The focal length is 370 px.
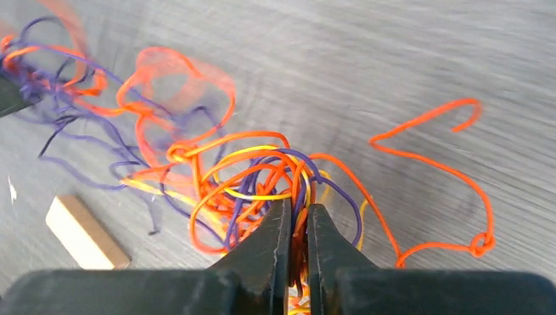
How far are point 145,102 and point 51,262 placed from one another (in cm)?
16.7

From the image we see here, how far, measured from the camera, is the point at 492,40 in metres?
0.151

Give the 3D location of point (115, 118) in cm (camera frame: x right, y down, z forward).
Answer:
(-11.3, -2.7, 26.7)

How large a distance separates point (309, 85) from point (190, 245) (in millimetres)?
127

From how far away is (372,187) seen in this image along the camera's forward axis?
0.178 meters

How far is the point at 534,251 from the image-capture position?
0.145 meters

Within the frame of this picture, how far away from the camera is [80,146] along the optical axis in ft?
0.942

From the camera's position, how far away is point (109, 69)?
26.8cm

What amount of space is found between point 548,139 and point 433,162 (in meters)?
0.047

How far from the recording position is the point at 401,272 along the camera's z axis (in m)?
0.034

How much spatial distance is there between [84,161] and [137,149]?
57 mm

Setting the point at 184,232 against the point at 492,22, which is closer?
the point at 492,22

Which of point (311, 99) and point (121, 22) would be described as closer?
point (311, 99)

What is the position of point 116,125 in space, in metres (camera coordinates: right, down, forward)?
(-0.112, -0.022, 0.266)

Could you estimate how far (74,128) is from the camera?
0.289m

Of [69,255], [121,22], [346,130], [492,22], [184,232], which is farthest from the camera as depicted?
[69,255]

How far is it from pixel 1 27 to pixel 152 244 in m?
0.237

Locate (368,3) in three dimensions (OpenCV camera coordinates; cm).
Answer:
(4.4, -7.4, 17.7)

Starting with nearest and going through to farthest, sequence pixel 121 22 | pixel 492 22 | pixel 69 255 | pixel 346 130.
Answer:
pixel 492 22 < pixel 346 130 < pixel 121 22 < pixel 69 255

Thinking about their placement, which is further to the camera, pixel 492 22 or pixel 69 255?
pixel 69 255

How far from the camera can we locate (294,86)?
7.78 inches

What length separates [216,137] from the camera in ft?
0.735

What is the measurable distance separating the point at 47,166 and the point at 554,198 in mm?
341
